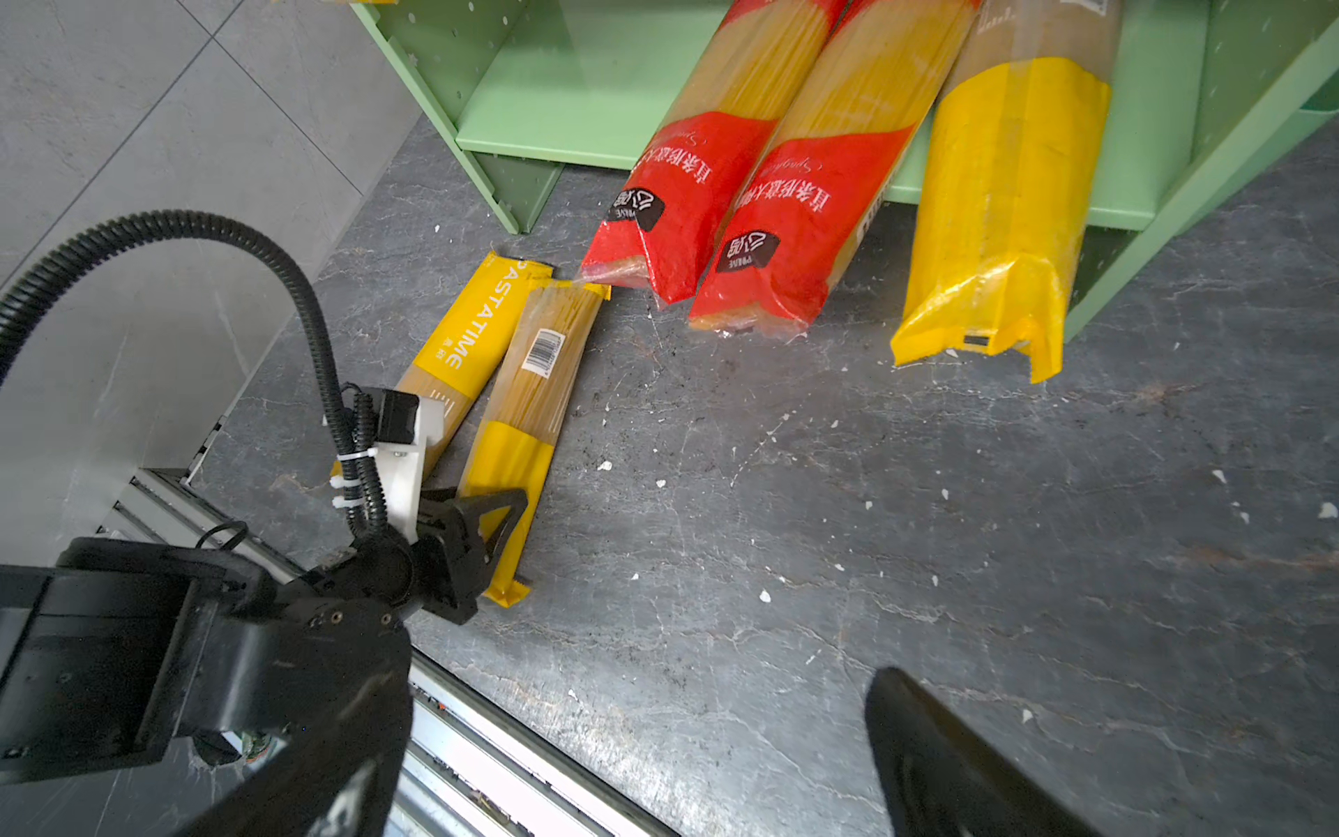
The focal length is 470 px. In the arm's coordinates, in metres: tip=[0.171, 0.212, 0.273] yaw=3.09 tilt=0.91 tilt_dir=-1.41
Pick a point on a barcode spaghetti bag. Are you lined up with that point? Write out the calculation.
Barcode spaghetti bag: at (533, 391)
Going straight down, the gripper lands at: (745, 657)
Error right in the picture: about -0.165 m
Error up in the picture: about 0.197 m
Picture right, in the arm's axes = (cos(yaw), sin(yaw)) = (cos(3.09), sin(3.09)) = (-0.999, 0.052)
Picture up, in the arm's axes = (-sin(yaw), cos(yaw)) = (-0.052, -0.999)
Move = error right * picture right + error up * picture up = -0.165 * (-0.999, 0.052) + 0.197 * (-0.052, -0.999) = (0.155, -0.205) m
New position = tip + move = (0.171, 0.212) + (0.155, -0.205) = (0.326, 0.007) m
Distance to move = sqrt(0.155^2 + (-0.205)^2) = 0.257 m
Lined up (within 0.02 m)? 0.257 >= 0.02, so no
